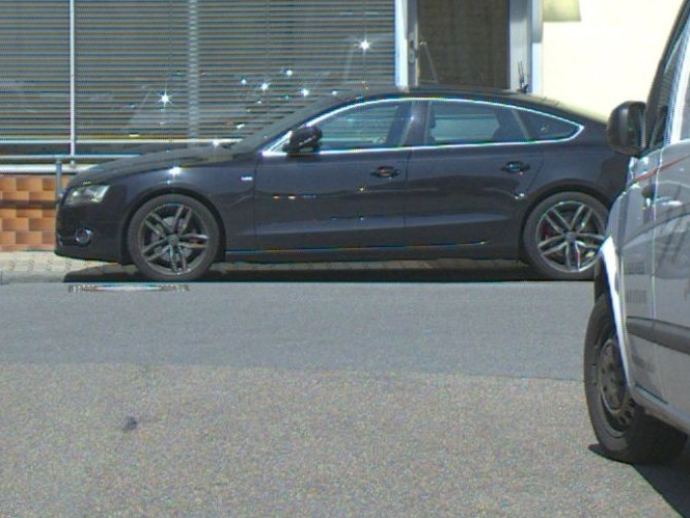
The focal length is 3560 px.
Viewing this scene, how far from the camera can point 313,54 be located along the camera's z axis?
31.9m

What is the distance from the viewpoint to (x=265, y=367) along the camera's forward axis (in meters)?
17.7

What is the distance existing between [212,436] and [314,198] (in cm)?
1098

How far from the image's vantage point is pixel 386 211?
25.1m

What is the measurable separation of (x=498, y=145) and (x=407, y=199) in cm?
76

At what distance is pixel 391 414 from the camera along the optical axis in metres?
15.1

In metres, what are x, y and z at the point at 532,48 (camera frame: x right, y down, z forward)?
(1.70, -1.89, 32.06)

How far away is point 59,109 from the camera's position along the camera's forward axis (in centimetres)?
3203

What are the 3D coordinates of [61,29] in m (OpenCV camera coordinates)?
(-2.55, -2.05, 31.91)

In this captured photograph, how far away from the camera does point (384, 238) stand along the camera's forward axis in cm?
2509

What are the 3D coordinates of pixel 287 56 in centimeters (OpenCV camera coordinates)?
(-45, -158, 2806)

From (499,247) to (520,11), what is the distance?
7.16 metres

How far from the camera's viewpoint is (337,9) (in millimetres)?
31985

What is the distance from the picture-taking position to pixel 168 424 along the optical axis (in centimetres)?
1470

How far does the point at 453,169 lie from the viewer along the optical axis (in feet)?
82.4
